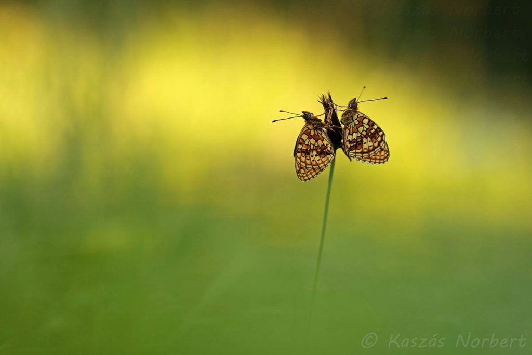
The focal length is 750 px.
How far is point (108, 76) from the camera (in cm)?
25.9
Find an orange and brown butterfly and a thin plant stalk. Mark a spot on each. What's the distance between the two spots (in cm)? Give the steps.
Orange and brown butterfly: pixel (362, 135), depth ≈ 25.5 cm
Thin plant stalk: pixel (322, 238), depth ≈ 26.4 cm
Difference in the image plane ≈ 3.8 cm
Depth difference = 26.4 − 25.5 = 0.9 cm
Distance = √(difference in the image plane² + depth difference²) = √(3.8² + 0.9²) = 3.9 cm
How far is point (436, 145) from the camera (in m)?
0.276
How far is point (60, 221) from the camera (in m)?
0.253
